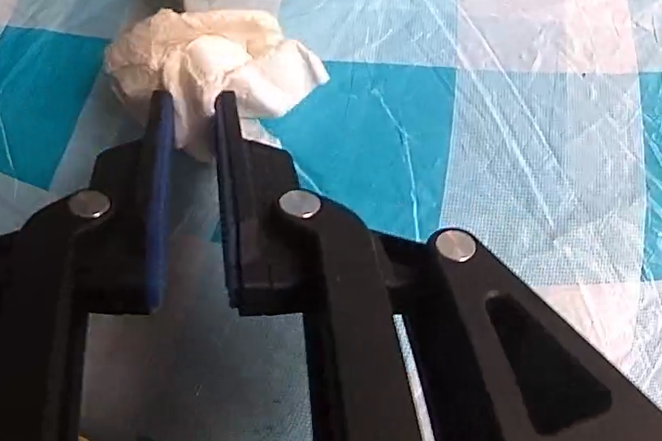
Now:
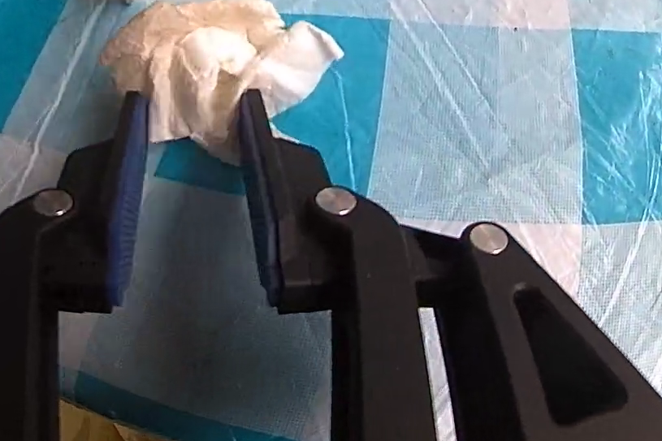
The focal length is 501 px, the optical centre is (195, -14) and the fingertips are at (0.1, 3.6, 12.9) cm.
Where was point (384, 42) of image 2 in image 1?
[451, 94]
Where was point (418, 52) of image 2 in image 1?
[486, 104]
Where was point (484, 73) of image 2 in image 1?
[552, 125]
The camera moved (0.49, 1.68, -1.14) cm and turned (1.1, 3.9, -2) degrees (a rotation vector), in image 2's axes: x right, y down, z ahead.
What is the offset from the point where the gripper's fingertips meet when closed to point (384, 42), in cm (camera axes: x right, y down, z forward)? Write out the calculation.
Same point in image 1: (451, 94)
Lens distortion: too large to triangulate
Estimated depth ≈ 13.0 cm
Right of the camera ≈ 5.2 cm
Down from the camera ≈ 1.5 cm
Offset = (right, down, depth) - fingertips = (5.2, 1.5, 13.0) - (0.1, 3.6, 12.9) = (5.1, -2.1, 0.1) cm
Between the fingers? no
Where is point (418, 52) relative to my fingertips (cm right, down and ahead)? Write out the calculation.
Same point in image 1: (486, 104)
Lens distortion: too large to triangulate
Estimated depth ≈ 12.4 cm
Right of the camera ≈ 6.0 cm
Down from the camera ≈ 1.8 cm
Offset = (right, down, depth) - fingertips = (6.0, 1.8, 12.4) - (0.1, 3.6, 12.9) = (5.9, -1.8, -0.5) cm
Between the fingers? no
